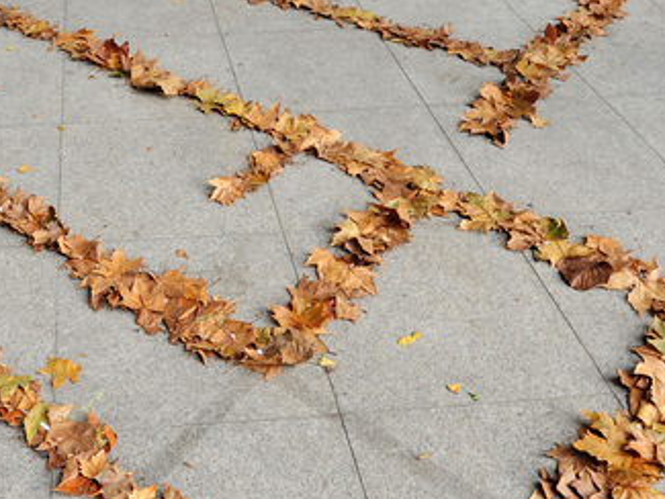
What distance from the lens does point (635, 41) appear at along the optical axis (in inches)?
227

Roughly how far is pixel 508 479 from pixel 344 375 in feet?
2.02

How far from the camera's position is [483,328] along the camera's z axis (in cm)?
356

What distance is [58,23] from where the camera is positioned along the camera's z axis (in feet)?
17.4

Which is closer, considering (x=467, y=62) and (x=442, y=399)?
(x=442, y=399)

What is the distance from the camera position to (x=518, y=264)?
3.89 metres

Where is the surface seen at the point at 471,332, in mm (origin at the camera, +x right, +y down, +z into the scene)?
(487, 294, 3534)

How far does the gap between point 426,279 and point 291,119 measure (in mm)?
1285

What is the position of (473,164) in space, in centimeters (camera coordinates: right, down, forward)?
(64, -42, 444)

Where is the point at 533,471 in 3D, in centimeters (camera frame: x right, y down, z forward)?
(59, 68, 306)

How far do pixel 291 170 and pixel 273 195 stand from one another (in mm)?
222

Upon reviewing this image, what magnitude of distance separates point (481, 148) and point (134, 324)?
6.78 ft

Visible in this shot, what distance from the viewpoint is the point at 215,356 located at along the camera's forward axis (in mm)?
3264

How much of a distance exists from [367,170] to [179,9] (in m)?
2.11

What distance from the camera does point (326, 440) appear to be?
305cm

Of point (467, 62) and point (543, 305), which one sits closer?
point (543, 305)

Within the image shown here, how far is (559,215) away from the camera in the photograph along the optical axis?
420cm

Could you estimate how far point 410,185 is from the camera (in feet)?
13.9

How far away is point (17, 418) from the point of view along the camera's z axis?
292 cm

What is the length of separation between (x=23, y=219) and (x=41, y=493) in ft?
4.53
